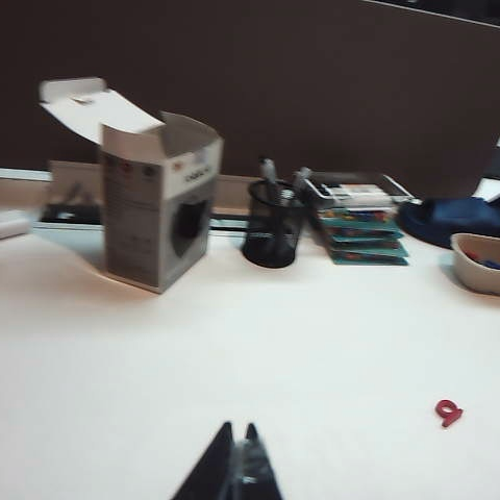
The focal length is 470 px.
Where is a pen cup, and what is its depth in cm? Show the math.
Location: (276, 221)
Opposite edges: (248, 222), (300, 227)
Span in pixels = √((300 − 248)² + (227 − 222)²) = 52 px
Actual span ≈ 7.5 cm
Depth = focal length × actual span / span in pixels = 470 × 7.5 / 52 = 67.8 cm
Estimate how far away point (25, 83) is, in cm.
68.6
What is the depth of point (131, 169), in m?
0.501
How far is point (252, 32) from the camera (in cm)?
71.0
